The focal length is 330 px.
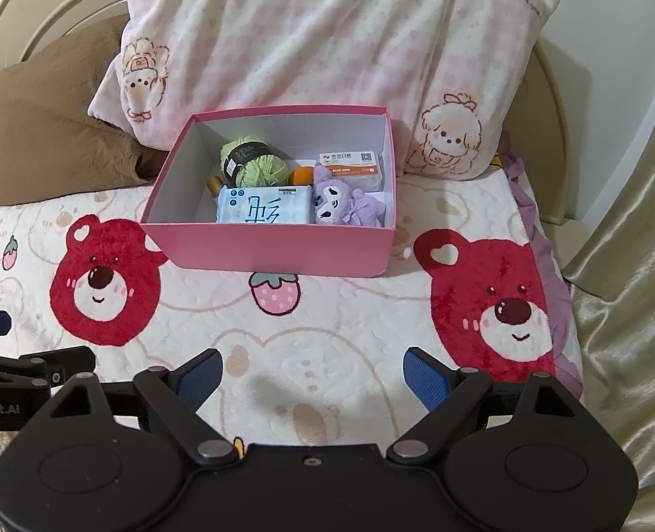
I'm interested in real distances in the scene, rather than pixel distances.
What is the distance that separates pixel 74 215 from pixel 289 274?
43.8 centimetres

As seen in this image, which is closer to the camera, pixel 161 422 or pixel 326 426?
pixel 161 422

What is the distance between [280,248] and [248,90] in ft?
0.879

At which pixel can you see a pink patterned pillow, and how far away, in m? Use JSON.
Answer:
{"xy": [325, 60], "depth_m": 0.430}

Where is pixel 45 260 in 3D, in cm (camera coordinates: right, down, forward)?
(-49.5, -1.7, 43.4)

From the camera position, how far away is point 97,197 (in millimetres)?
503

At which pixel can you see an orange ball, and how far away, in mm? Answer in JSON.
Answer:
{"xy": [301, 175], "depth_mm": 465}

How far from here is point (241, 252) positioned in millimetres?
387

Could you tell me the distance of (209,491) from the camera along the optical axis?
0.145ft

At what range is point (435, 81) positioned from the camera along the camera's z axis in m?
0.408

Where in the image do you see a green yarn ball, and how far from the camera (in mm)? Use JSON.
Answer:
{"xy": [252, 163], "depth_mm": 432}

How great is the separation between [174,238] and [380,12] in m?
0.410

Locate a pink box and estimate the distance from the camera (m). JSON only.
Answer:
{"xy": [272, 248], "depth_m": 0.376}

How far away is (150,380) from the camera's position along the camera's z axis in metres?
0.079

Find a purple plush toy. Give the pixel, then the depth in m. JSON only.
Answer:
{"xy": [345, 204], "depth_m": 0.436}

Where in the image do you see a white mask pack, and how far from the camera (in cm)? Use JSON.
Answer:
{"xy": [352, 164], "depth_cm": 47.5}

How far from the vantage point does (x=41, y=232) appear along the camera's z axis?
18.46 inches

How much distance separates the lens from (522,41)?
344 millimetres

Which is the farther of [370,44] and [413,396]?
[370,44]

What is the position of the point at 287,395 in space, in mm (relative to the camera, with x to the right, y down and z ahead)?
(-43, 139, 339)

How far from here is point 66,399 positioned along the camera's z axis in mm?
62

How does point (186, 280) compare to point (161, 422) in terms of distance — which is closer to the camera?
point (161, 422)

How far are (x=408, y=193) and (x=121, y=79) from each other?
1.658 ft
